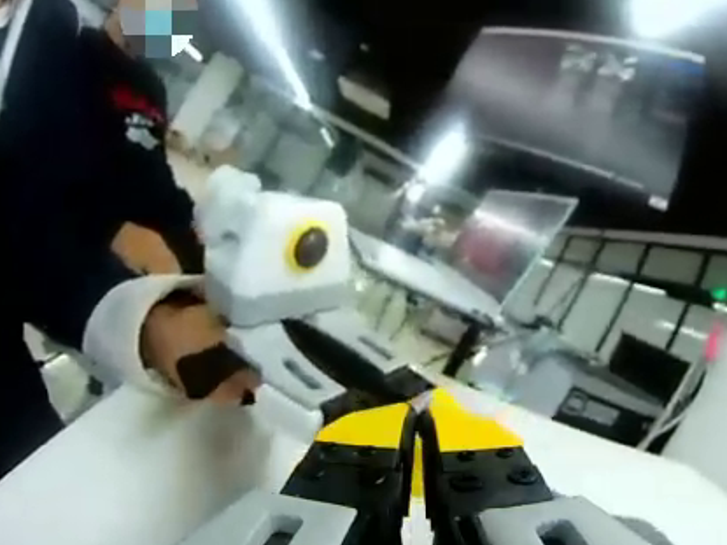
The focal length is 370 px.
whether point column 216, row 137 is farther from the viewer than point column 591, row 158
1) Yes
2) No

1) Yes

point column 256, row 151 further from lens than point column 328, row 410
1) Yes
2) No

1) Yes

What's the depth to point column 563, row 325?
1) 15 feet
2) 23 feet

1) 15 feet

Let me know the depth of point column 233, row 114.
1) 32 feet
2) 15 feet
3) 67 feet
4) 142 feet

2) 15 feet

